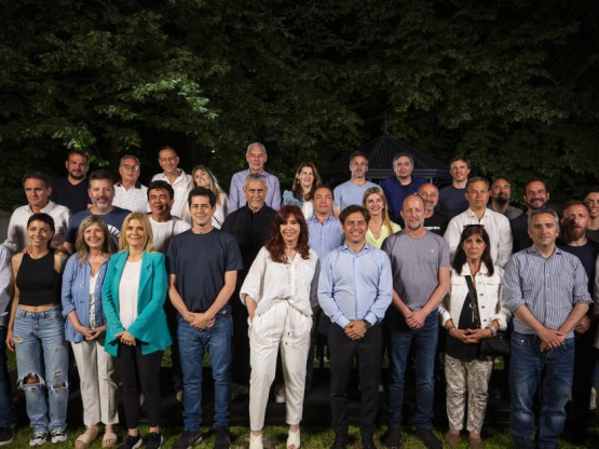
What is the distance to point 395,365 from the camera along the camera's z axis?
4.67 m

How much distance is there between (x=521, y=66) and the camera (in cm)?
1252

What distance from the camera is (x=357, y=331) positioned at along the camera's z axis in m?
4.35

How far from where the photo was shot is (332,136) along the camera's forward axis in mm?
13297

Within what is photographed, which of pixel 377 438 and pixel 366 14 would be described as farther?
pixel 366 14

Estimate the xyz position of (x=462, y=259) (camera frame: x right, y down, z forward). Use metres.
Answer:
(1.40, 0.30, 4.70)

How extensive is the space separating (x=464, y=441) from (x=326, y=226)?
228cm

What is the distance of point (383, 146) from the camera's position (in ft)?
32.5

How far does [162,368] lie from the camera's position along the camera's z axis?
6.15m

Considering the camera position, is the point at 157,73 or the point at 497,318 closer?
the point at 497,318

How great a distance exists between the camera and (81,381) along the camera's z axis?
467cm

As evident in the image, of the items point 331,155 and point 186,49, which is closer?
point 186,49

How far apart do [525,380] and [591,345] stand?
79cm

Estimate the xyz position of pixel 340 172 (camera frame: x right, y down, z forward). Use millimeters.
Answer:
(702, -894, 9344)

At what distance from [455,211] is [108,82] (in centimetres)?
752

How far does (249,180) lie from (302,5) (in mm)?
10081

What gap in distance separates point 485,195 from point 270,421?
295 cm

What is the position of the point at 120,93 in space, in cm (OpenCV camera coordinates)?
(-342, -250, 1049)

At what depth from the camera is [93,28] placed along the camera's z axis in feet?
35.0

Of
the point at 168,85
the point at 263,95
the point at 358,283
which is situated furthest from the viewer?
the point at 263,95

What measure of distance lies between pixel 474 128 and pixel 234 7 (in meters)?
6.28

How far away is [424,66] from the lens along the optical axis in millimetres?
12781

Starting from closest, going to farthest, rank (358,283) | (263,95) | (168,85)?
(358,283) → (168,85) → (263,95)
